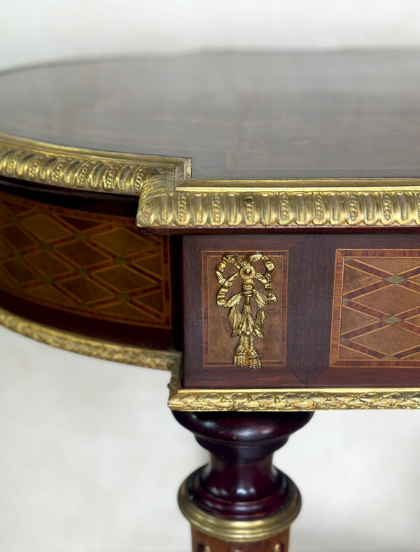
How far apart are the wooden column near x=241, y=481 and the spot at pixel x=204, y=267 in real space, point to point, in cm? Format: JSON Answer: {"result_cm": 24.3}
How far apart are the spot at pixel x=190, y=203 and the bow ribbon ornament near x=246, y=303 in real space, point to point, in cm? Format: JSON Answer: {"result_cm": 8.9}
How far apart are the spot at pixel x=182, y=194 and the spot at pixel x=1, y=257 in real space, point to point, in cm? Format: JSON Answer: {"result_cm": 23.9}
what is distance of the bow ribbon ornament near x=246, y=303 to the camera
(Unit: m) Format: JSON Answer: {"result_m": 0.889}
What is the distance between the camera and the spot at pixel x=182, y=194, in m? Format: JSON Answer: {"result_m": 0.851}
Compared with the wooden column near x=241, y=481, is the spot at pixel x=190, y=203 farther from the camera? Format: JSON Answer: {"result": false}
